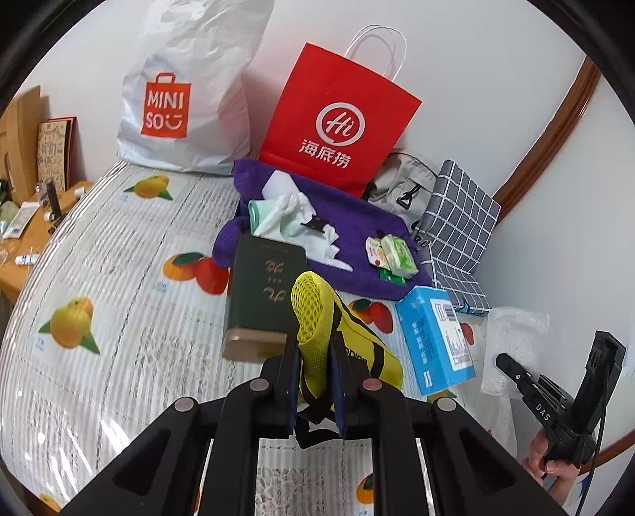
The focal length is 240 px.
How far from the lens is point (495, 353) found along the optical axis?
221 mm

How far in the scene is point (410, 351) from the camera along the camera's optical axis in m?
0.335

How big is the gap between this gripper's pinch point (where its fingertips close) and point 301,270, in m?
0.132

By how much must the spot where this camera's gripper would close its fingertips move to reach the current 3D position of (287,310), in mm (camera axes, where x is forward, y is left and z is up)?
(88, 23, 4)

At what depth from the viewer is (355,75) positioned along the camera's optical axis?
292mm

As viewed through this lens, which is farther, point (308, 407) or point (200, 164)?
point (200, 164)

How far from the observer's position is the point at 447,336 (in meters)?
0.305

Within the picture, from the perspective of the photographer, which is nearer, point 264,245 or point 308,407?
point 308,407

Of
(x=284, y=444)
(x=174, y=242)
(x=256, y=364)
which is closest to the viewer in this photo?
(x=284, y=444)

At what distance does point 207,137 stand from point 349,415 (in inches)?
15.08

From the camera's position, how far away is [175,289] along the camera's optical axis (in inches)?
9.61

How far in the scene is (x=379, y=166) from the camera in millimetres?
434

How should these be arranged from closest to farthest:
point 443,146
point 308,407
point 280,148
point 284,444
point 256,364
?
1. point 308,407
2. point 284,444
3. point 256,364
4. point 280,148
5. point 443,146

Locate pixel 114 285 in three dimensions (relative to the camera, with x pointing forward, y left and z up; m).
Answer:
(0.207, 0.225, -0.011)

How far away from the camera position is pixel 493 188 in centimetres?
60.3

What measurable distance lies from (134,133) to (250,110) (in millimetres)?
250

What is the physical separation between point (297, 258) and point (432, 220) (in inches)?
12.96

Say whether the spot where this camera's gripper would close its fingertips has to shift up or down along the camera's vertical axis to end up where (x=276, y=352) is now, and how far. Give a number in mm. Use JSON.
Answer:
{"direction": "down", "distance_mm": 35}

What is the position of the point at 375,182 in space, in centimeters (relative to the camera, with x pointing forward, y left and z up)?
(48.8, -13.2, 20.1)

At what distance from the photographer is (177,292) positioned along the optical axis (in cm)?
24.4

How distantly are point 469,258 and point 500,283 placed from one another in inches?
8.36

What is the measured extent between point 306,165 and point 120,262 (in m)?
0.354

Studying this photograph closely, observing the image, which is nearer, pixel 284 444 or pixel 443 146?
pixel 284 444

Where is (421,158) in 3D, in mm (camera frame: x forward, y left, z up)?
(435, -226, 246)

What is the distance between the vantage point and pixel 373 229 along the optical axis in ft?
1.599

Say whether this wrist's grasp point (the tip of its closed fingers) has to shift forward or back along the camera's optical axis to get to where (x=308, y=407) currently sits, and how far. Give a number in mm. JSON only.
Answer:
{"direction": "back", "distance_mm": 26}

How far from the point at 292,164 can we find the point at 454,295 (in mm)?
414
